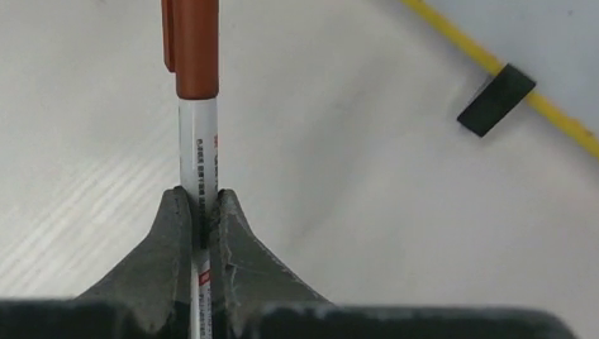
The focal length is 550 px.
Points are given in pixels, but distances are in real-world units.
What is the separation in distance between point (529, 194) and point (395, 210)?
0.185ft

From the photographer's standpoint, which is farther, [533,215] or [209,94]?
[533,215]

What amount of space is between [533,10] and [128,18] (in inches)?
6.79

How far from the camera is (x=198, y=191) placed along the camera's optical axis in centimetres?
13.9

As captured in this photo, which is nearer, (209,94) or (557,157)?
(209,94)

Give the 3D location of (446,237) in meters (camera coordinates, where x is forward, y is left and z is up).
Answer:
(0.246, -0.061, -0.028)

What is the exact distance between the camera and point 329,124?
251 mm

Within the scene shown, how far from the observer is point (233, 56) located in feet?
0.830

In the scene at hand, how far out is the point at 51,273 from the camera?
23.5 cm

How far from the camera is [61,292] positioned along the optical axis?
0.234m

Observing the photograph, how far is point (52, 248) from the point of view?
0.236 metres

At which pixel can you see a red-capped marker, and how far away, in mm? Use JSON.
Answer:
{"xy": [194, 12], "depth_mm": 126}

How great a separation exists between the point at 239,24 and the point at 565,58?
13.3cm

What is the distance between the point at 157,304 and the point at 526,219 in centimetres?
20.8

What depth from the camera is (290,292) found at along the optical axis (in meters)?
0.083

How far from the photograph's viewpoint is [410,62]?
0.842 feet

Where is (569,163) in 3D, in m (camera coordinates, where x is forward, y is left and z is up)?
(0.253, -0.113, 0.003)

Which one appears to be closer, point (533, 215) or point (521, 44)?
point (521, 44)
